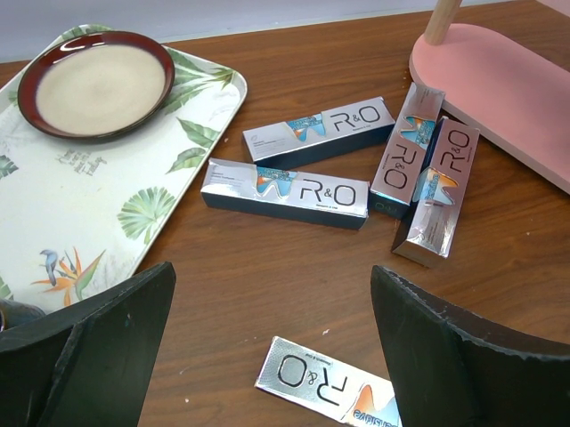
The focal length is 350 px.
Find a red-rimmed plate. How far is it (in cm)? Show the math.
Pixel: (98, 84)
Edges: (18, 94), (174, 76)
Size in pixels = √((174 − 18)² + (94 − 76)²) = 157 px
True size ≈ 20.2 cm
Distance from the camera = focal length × true size ÷ size in pixels = 350 × 20.2 ÷ 157 = 45.0 cm
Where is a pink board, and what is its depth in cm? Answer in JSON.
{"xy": [501, 88], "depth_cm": 48.2}
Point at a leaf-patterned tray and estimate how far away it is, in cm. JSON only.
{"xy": [85, 208], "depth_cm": 40.6}
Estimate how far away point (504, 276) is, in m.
0.394
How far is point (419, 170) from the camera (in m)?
0.405
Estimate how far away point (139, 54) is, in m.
0.503
